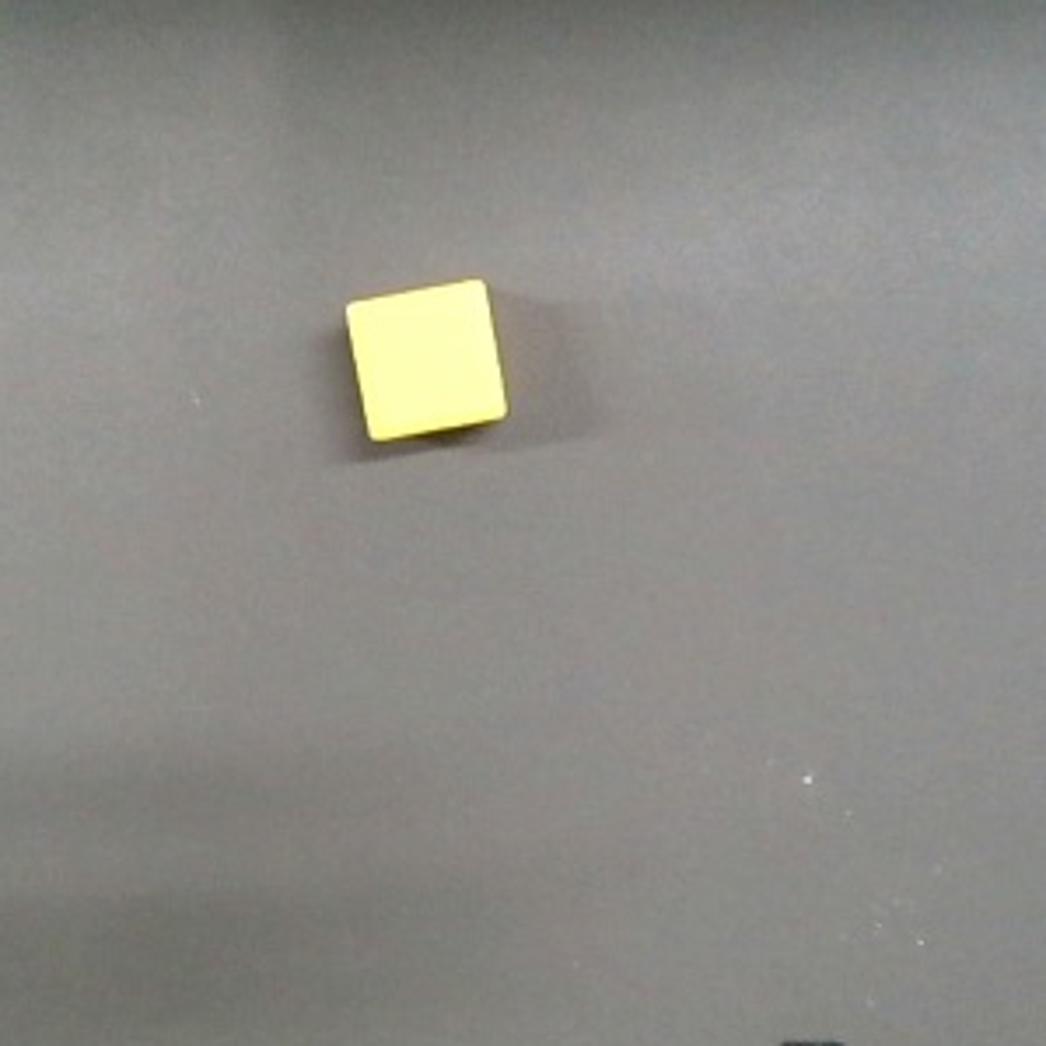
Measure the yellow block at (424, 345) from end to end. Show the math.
Physical size ≈ 4.9 cm
Edge pixels: (414, 290), (440, 428)
Apparent size = √((440 - 414)² + (428 - 290)²) = 140 px
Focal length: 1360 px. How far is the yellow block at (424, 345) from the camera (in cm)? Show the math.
Depth = focal length · physical size / apparent size = 1360 · 4.9 / 140 = 47.6 cm
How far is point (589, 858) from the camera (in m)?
0.565
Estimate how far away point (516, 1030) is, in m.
0.580
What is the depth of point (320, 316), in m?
0.531
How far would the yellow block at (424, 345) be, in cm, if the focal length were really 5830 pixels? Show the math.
Depth = focal length · physical size / apparent size = 5830 · 4.9 / 140 = 204.1 cm
